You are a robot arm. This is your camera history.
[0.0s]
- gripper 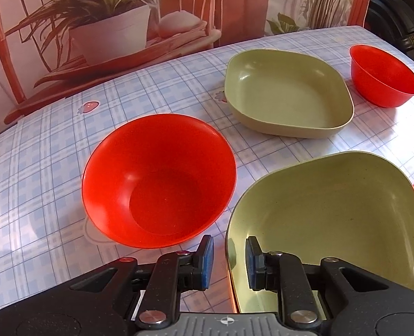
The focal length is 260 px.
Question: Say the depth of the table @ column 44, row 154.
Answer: I'd estimate 252 mm.

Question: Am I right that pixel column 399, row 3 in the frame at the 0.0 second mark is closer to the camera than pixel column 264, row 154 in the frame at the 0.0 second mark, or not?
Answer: No

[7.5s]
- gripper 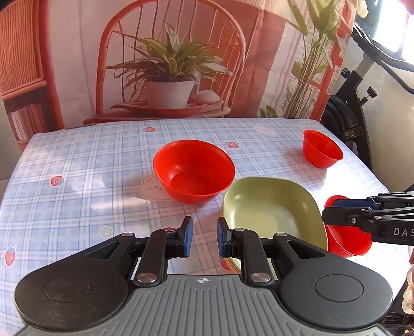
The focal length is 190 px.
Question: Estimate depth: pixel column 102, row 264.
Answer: Approximately 62 mm.

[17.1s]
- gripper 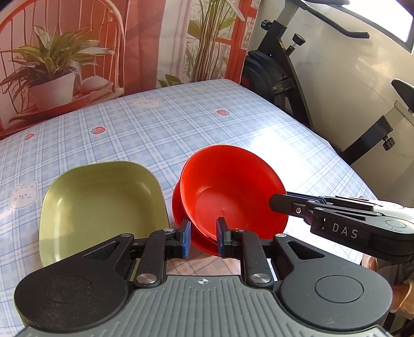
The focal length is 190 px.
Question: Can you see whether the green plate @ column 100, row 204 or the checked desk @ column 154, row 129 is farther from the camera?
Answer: The checked desk, it's more distant.

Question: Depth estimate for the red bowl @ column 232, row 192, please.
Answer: 215 mm.

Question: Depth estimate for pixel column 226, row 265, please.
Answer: 196 mm.

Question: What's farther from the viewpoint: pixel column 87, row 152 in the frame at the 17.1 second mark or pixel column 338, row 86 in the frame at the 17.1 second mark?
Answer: It would be pixel column 338, row 86 in the frame at the 17.1 second mark.

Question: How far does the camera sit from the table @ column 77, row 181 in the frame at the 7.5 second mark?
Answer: Approximately 262 mm.

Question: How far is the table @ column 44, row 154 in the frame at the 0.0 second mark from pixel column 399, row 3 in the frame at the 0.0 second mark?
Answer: About 910 mm, straight-line.

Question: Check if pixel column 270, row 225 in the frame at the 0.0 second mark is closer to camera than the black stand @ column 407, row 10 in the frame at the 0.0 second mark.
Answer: Yes

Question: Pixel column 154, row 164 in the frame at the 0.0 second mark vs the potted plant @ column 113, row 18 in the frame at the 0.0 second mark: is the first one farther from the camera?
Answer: No

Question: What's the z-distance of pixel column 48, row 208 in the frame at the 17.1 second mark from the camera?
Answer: 155 mm or so.

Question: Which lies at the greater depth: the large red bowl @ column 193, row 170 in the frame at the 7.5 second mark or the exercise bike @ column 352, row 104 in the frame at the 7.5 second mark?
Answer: The exercise bike lies farther out.

